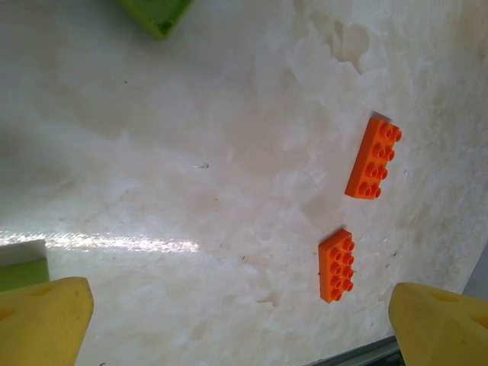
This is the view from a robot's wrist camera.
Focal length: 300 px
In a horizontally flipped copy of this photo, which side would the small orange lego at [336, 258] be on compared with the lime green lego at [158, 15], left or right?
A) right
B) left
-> B
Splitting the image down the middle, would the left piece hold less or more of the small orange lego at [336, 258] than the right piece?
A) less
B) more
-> A
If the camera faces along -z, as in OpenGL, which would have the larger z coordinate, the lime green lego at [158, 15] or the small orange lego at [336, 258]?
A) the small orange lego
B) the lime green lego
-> B
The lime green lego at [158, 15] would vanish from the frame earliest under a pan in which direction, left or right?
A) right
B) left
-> A
